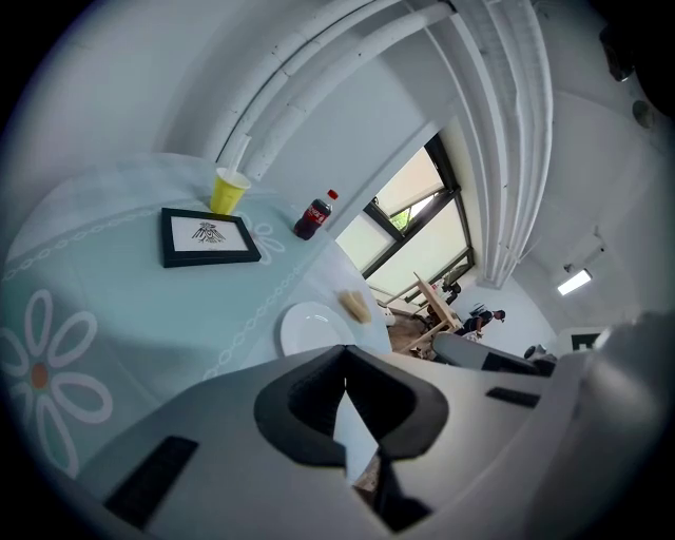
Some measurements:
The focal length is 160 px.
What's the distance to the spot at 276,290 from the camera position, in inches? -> Approximately 10.3 in.
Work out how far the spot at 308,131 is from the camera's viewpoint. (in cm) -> The camera is 59.8 cm from the spot at 308,131.
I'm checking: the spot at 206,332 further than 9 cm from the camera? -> Yep.
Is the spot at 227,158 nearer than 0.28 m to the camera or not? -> Nope.
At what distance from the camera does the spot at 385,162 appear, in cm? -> The camera is 82.5 cm from the spot at 385,162.
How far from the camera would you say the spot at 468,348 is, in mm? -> It's about 115 mm away.
